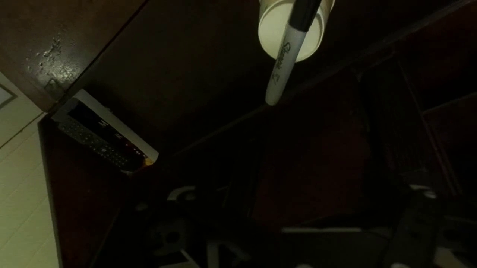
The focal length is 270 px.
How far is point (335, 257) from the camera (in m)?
0.084
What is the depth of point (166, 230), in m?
0.112
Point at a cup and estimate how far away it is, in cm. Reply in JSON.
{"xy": [270, 33], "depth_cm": 26.5}
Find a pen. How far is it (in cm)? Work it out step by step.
Position in the image: (285, 59)
Edges: (280, 46), (298, 54)
Apparent size = √((298 − 280)² + (54 − 46)²) = 20 px
Actual size ≈ 1.8 cm
Depth = focal length × actual size ÷ apparent size = 270 × 1.8 ÷ 20 = 24.3 cm
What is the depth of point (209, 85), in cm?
44.8
